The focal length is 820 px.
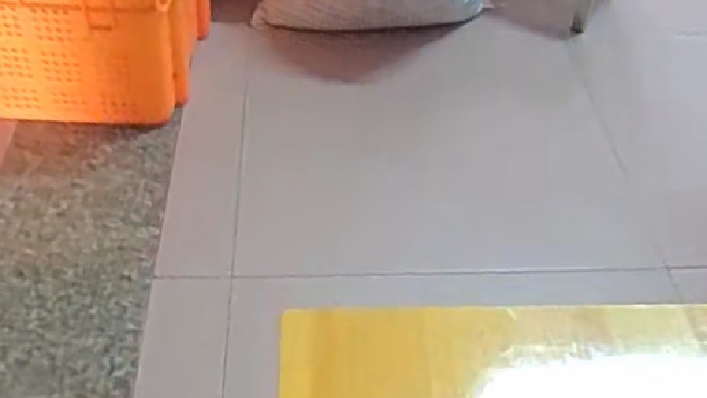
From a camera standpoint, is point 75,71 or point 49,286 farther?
point 75,71

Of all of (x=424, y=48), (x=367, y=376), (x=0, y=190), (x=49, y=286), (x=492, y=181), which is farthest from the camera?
(x=492, y=181)

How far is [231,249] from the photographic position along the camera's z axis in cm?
188.7

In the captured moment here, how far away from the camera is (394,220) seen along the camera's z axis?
2.050 m

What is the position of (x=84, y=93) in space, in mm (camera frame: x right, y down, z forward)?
(-410, -163, 1264)

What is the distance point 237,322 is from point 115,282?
165mm

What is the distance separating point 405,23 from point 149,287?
0.720m

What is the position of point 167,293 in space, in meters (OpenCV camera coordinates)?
(-0.240, 0.120, 1.091)

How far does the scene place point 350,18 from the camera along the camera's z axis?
1.510 meters

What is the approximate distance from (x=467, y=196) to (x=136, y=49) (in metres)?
0.979

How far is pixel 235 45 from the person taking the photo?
164.4 centimetres

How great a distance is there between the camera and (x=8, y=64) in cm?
122.5

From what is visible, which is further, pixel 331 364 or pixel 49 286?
pixel 49 286

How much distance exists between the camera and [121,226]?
1.157m

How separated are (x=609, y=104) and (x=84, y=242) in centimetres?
116.8

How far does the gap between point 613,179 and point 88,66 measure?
1208 millimetres

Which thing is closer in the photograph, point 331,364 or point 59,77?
point 331,364

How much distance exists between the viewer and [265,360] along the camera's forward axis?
3.601 feet

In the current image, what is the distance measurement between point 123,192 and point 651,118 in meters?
1.179

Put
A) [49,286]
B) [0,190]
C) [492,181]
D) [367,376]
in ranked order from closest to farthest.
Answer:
[367,376] < [49,286] < [0,190] < [492,181]

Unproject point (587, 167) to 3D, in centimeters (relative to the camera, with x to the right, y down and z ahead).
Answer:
(55.0, -7.5, 188.8)

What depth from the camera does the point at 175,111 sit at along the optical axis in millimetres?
1348

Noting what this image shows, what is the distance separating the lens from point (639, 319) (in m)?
0.450
